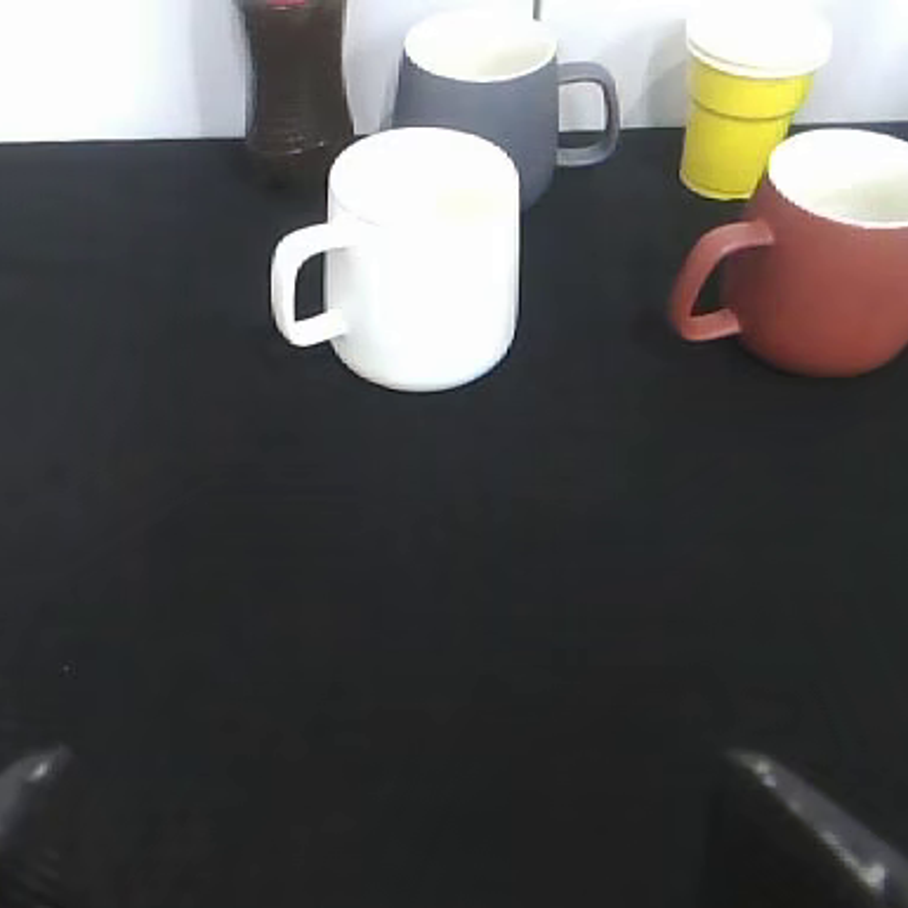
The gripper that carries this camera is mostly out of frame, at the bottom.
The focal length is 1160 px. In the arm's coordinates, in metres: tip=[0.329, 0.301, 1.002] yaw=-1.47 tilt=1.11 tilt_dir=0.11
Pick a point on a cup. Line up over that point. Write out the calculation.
Cup: at (836, 246)
Spot straight below the gripper: below the image
Gap right in the image ≈ 0.186 m
Gap up in the image ≈ 0.353 m
Image right, in the arm's axes = (cos(yaw), sin(yaw)) = (cos(-1.47), sin(-1.47)) = (0.101, -0.995)
Image up, in the arm's axes = (-sin(yaw), cos(yaw)) = (0.995, 0.101)
Move = gap right × image right + gap up × image up = 0.186 × (0.101, -0.995) + 0.353 × (0.995, 0.101) = (0.370, -0.149) m
Goal = tip + move = (0.329, 0.301) + (0.370, -0.149) = (0.699, 0.152) m
Distance to move = √(0.370² + (-0.149)²) = 0.399 m
Already lined up (within 0.02 m)? 0.399 ≥ 0.02, so no
